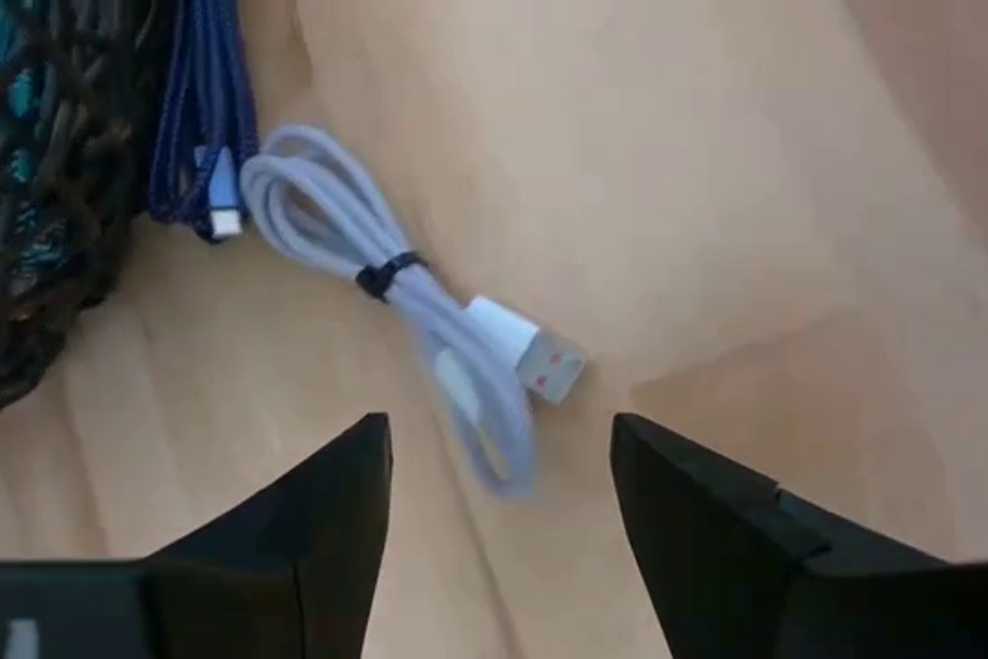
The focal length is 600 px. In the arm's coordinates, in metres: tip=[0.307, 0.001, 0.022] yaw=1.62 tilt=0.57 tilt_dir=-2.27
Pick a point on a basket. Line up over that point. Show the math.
Basket: at (0, 237)
Where the gripper would land: (535, 423)
Gap right in the picture ≈ -0.097 m
Gap up in the picture ≈ 0.038 m
Picture right, in the arm's axes = (cos(yaw), sin(yaw)) = (cos(1.62), sin(1.62)) = (-0.049, 0.999)
Picture up, in the arm's axes = (-sin(yaw), cos(yaw)) = (-0.999, -0.049)
Move = gap right × picture right + gap up × picture up = -0.097 × (-0.049, 0.999) + 0.038 × (-0.999, -0.049) = (-0.033, -0.099) m
New position = tip + move = (0.307, 0.001) + (-0.033, -0.099) = (0.274, -0.098) m
Length of the move = √((-0.033)² + (-0.099)²) = 0.104 m
Lined up to begin with (within 0.02 m)? 0.104 ≥ 0.02, so no
